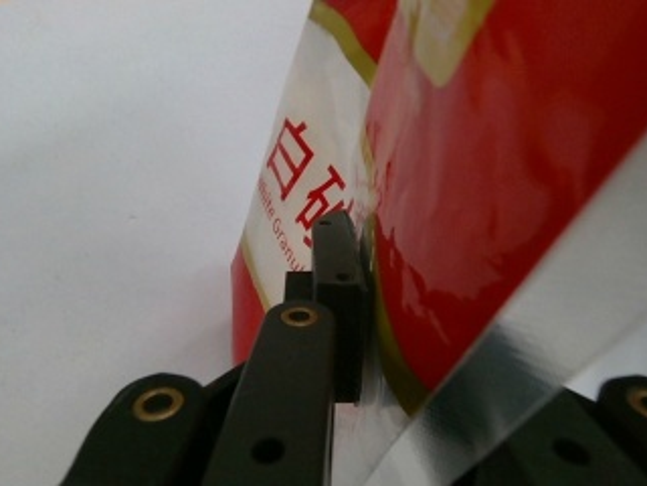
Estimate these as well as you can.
From where the camera stands, is the spot at column 348, row 329 or the spot at column 11, row 223 closer? spot at column 348, row 329
whether the spot at column 251, row 387 is farther from the viewer than the spot at column 364, row 335
True or false? False.
For the spot at column 292, row 359 and the spot at column 49, row 292, which is farther from the camera? spot at column 49, row 292
Could you estimate how far the spot at column 271, row 88 is from the camera, in centimeters? Number only. 29.3
Work out how far the spot at column 271, row 88 is from the spot at column 49, row 292. Report lengths in centimeters. Number only. 18.6
